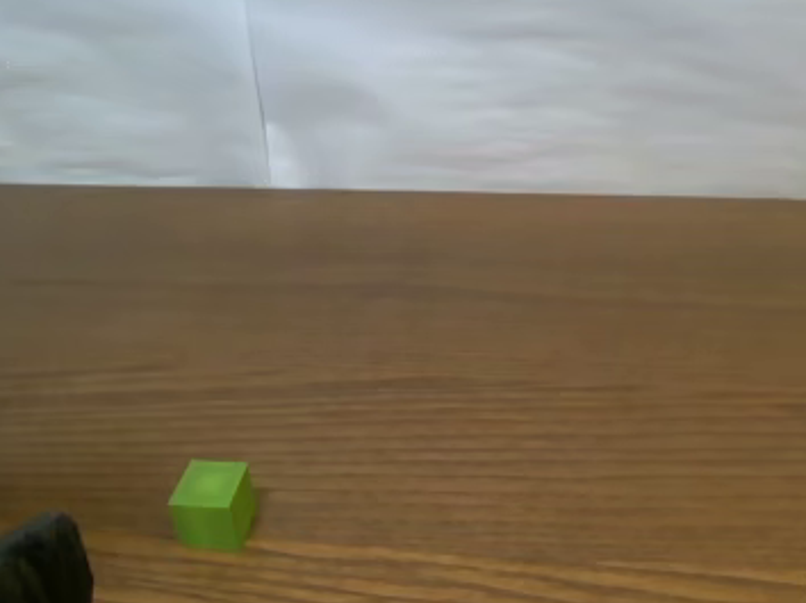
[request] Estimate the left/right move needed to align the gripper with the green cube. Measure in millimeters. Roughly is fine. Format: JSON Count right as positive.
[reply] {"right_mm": -98}
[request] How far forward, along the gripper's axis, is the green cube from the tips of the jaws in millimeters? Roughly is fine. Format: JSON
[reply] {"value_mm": 159}
